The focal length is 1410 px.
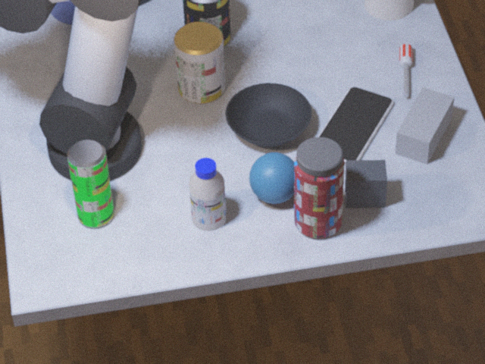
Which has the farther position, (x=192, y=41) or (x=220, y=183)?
(x=192, y=41)

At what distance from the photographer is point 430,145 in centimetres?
206.9

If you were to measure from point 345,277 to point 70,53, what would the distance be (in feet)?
4.295

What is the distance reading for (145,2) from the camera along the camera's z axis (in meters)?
2.352

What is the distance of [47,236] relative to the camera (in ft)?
6.615

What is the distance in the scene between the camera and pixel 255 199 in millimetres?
2053

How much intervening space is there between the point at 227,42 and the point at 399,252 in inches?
19.71

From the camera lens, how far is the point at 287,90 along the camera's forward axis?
2.164 m

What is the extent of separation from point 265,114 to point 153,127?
0.173 meters

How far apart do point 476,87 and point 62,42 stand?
58.96 inches

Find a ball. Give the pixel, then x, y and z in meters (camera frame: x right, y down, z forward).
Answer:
[273,177], at (0.043, -0.006, 1.994)

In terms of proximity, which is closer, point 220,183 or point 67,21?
point 220,183

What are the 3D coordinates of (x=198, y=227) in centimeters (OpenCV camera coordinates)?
(-6.2, 6.4, 201.5)

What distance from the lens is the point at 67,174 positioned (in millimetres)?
2078

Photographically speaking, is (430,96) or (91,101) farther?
(430,96)

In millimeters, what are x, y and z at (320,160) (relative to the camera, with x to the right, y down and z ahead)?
(106, -29, 1904)

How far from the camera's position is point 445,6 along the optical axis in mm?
3719

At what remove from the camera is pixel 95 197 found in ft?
6.473
